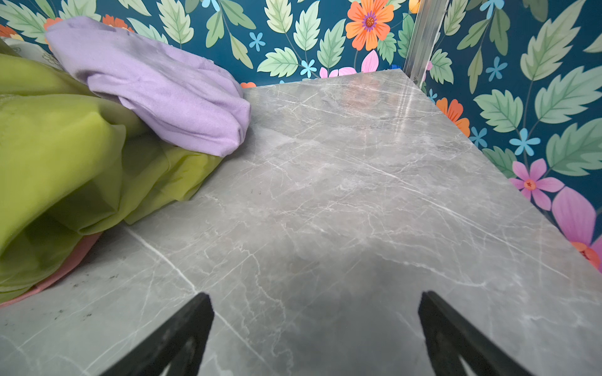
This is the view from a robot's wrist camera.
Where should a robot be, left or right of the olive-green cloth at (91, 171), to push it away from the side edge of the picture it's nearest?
Left
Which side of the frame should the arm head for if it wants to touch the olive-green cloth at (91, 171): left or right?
Left
